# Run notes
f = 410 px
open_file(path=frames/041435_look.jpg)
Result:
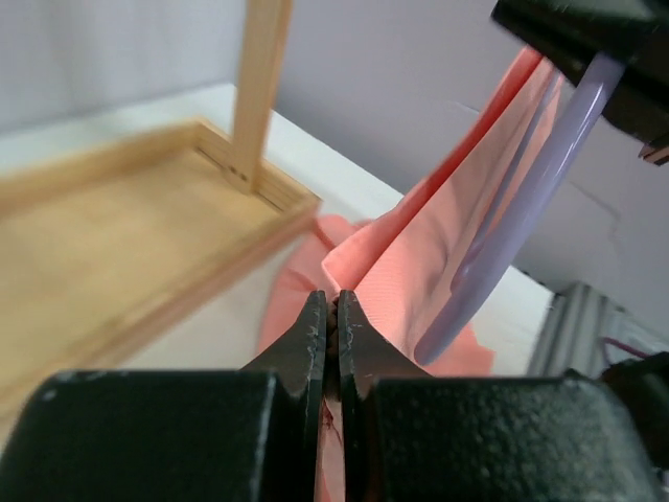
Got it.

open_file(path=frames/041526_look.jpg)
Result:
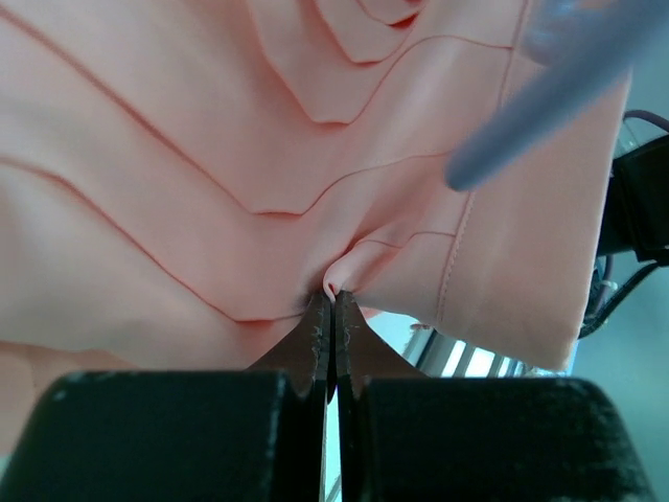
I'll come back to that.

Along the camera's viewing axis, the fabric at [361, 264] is 14.5 cm out.
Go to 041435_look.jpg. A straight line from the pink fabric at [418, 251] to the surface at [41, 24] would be 57.7 cm long.
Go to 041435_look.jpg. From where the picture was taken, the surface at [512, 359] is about 51.7 cm away.
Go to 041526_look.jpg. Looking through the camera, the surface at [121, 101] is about 16.0 cm away.
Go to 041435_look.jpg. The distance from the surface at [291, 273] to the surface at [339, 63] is 44.5 cm.
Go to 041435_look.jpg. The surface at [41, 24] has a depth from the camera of 49.2 cm.
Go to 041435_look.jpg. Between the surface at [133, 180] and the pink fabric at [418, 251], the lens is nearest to the pink fabric at [418, 251].
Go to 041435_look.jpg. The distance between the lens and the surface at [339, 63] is 73.4 cm.
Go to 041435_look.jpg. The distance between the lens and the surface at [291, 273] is 49.0 cm.
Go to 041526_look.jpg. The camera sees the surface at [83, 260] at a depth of 14.0 cm.
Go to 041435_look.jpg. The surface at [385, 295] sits 16.4 cm from the camera.
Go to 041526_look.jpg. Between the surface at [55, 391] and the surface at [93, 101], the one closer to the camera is the surface at [55, 391].
